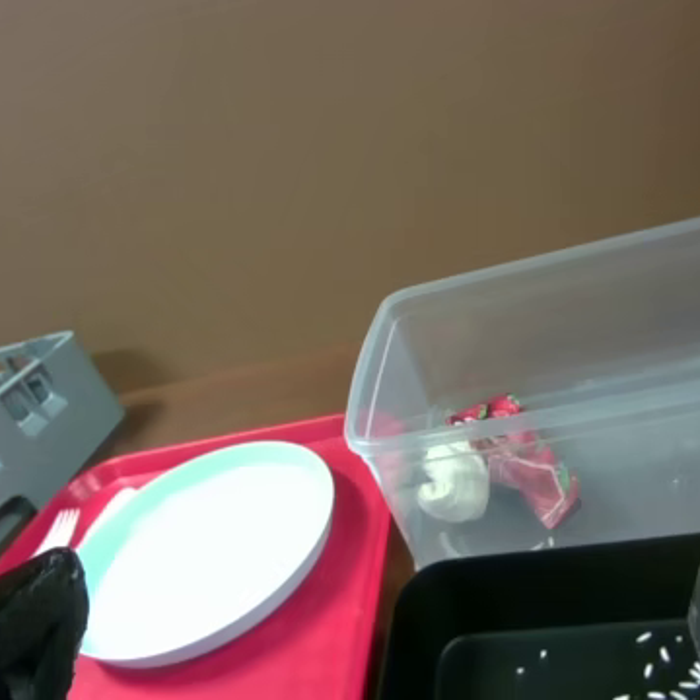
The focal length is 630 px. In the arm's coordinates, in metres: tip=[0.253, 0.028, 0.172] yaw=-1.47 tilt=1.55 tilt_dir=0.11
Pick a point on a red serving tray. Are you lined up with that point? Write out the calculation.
Red serving tray: pixel (298, 660)
Where the gripper would land, going straight down: below the picture
Gap right in the picture ≈ -0.103 m
Gap up in the picture ≈ 0.144 m
Picture right, in the arm's axes = (cos(yaw), sin(yaw)) = (cos(-1.47), sin(-1.47)) = (0.101, -0.995)
Picture up, in the arm's axes = (-sin(yaw), cos(yaw)) = (0.995, 0.101)
Move = gap right × picture right + gap up × picture up = -0.103 × (0.101, -0.995) + 0.144 × (0.995, 0.101) = (0.133, 0.117) m
Target = tip + move = (0.253, 0.028) + (0.133, 0.117) = (0.386, 0.145) m
Distance to move = √(0.133² + 0.117²) = 0.177 m
Lined up (within 0.02 m)? 0.177 ≥ 0.02, so no
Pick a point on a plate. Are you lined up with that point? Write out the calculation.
Plate: pixel (203, 555)
Where the gripper would land, going straight down: below the picture
Gap right in the picture ≈ -0.181 m
Gap up in the picture ≈ 0.236 m
Picture right, in the arm's axes = (cos(yaw), sin(yaw)) = (cos(-1.47), sin(-1.47)) = (0.101, -0.995)
Picture up, in the arm's axes = (-sin(yaw), cos(yaw)) = (0.995, 0.101)
Move = gap right × picture right + gap up × picture up = -0.181 × (0.101, -0.995) + 0.236 × (0.995, 0.101) = (0.217, 0.204) m
Target = tip + move = (0.253, 0.028) + (0.217, 0.204) = (0.470, 0.232) m
Distance to move = √(0.217² + 0.204²) = 0.298 m
Lined up (within 0.02 m)? 0.298 ≥ 0.02, so no
